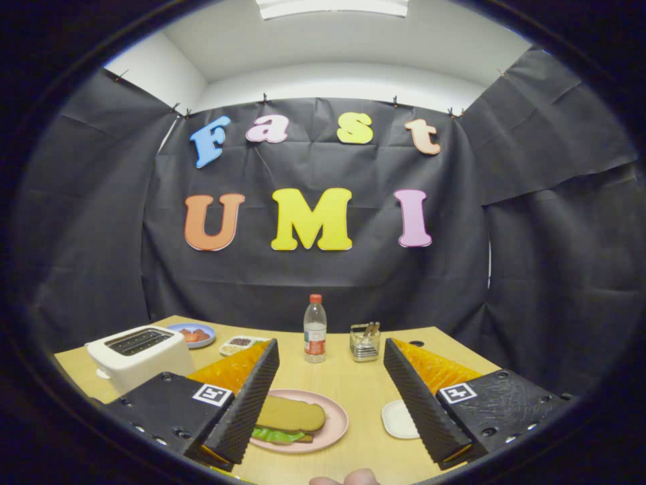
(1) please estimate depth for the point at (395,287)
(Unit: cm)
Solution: It's roughly 94.0cm from the lens.
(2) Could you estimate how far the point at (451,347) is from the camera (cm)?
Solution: 53.0cm, roughly.
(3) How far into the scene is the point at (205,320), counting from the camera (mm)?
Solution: It's roughly 883mm from the lens.
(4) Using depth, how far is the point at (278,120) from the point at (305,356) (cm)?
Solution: I'd say 125.2cm.
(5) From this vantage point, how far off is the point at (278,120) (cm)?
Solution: Its depth is about 99.9cm.
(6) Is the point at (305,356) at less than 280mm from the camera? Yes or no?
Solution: No.
